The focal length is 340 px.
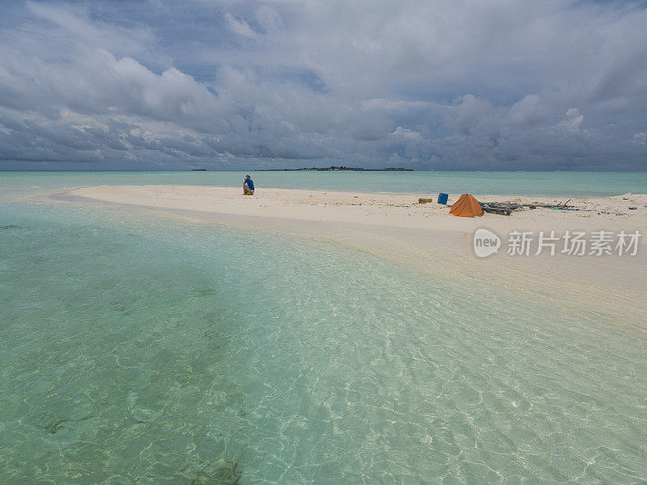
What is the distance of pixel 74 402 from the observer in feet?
15.7

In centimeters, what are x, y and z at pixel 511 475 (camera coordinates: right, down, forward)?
(215, 268, 396)

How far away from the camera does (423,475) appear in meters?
3.98

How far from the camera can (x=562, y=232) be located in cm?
1720

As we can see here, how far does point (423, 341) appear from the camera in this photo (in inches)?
267

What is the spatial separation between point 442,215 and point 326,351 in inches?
725

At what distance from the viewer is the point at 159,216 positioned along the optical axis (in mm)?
22535

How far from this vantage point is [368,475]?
394cm

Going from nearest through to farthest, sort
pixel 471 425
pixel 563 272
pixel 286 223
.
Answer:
pixel 471 425
pixel 563 272
pixel 286 223

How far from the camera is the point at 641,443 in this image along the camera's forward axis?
4406 mm

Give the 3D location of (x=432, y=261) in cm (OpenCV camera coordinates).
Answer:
(386, 67, 1225)

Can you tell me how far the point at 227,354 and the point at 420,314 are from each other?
14.4 ft

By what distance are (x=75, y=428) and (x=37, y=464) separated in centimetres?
54

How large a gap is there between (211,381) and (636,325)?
8.73 m

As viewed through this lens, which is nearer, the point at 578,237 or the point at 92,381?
the point at 92,381

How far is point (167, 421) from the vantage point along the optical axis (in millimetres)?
4549

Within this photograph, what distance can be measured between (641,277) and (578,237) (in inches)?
242

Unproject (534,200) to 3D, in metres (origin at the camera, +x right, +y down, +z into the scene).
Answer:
(20.68, -4.16, 33.95)

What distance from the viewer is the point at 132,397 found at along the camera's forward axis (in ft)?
16.3

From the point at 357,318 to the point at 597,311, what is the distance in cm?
565

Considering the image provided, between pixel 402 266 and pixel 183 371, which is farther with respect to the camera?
pixel 402 266

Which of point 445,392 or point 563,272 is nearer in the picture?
point 445,392

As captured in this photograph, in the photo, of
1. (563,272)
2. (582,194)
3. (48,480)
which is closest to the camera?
(48,480)
